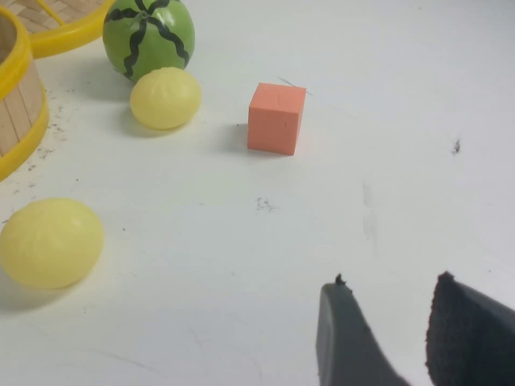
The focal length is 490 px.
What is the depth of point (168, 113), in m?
0.355
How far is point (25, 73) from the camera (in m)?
0.329
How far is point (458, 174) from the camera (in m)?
0.321
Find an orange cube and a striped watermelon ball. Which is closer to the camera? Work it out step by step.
Orange cube: pixel (277, 105), depth ≈ 32.4 cm
Striped watermelon ball: pixel (148, 34), depth ≈ 36.5 cm
Depths: 32.4 < 36.5
Answer: orange cube
